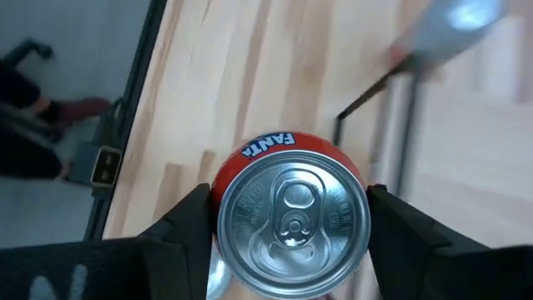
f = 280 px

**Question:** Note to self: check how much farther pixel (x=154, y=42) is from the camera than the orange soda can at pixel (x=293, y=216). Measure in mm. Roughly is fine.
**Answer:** Around 278 mm

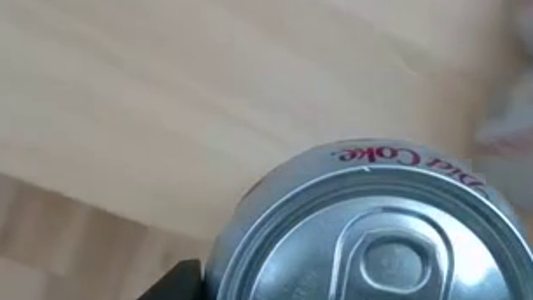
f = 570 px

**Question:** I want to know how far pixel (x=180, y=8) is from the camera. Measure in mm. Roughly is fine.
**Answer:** Around 244 mm

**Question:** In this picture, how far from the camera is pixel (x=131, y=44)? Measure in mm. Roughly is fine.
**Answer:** Around 239 mm

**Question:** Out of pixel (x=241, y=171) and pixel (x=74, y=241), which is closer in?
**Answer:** Pixel (x=241, y=171)

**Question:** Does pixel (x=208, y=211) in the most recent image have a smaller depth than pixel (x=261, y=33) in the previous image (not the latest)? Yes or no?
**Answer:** Yes

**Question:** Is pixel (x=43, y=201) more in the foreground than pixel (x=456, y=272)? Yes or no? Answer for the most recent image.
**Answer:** No

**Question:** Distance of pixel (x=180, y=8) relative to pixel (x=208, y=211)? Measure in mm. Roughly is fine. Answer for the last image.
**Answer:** Around 85 mm

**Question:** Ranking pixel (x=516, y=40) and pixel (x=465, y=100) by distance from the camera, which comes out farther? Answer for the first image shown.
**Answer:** Pixel (x=516, y=40)

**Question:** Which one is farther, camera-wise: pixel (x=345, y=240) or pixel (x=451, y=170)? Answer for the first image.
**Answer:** Pixel (x=451, y=170)

